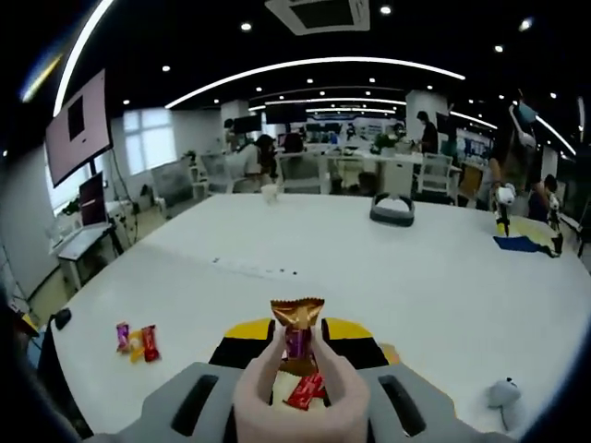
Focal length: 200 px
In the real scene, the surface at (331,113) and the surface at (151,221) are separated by 17.8 ft, point to point.
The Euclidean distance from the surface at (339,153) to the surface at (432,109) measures 11.9 ft.
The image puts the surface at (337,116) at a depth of 16.5 ft.
